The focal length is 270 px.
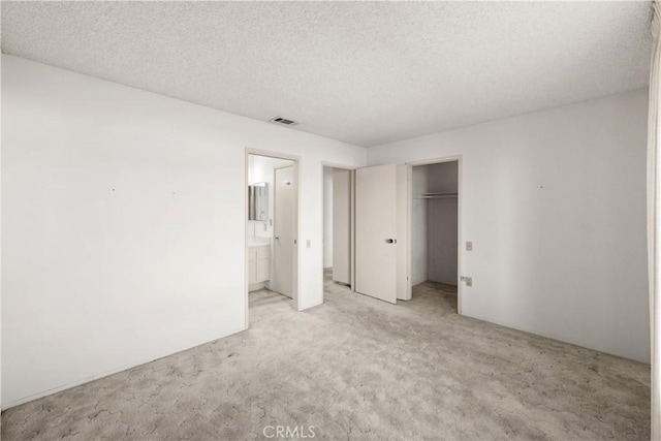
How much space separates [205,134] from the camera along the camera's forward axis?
2.91m

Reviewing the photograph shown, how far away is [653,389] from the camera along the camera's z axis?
4.67ft

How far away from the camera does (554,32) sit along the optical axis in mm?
1714

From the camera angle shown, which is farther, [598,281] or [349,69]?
[598,281]

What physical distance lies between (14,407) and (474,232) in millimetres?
4639

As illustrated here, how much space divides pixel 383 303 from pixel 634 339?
2.60m

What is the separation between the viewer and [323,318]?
140 inches

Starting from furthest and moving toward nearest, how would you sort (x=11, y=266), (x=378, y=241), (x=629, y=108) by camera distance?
(x=378, y=241)
(x=629, y=108)
(x=11, y=266)

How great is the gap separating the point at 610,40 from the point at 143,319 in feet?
13.9

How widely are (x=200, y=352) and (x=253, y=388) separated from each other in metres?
0.88

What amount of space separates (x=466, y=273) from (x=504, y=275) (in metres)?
0.45

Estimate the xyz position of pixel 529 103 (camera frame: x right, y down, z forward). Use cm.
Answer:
(209, -123, 286)

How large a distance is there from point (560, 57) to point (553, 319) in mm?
2613

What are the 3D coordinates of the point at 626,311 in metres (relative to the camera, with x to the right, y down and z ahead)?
(2.82, 0.86, 2.58)

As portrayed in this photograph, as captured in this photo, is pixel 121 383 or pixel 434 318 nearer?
pixel 121 383

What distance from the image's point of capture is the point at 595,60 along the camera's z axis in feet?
6.70

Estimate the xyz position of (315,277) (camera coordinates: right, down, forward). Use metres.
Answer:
(-0.22, 0.85, 4.07)

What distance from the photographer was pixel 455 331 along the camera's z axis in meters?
3.18

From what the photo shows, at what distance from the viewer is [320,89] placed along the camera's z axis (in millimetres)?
2518

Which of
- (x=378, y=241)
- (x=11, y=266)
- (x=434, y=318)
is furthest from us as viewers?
(x=378, y=241)

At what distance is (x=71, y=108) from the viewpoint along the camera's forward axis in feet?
7.16

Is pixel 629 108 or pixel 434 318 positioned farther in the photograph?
pixel 434 318

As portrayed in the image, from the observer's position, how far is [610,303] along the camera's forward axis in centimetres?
267
